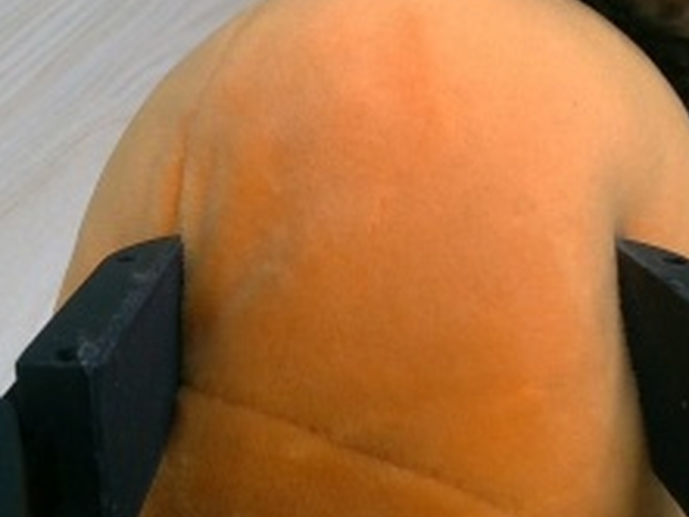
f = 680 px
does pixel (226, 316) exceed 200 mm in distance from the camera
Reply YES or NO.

NO

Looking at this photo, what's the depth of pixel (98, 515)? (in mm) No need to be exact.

approximately 67 mm

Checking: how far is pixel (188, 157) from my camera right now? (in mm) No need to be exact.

approximately 96 mm

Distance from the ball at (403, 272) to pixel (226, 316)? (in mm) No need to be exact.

approximately 24 mm

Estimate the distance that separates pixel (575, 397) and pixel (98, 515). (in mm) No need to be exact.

approximately 55 mm

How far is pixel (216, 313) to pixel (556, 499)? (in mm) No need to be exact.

approximately 47 mm

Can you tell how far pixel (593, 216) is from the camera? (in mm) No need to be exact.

approximately 88 mm

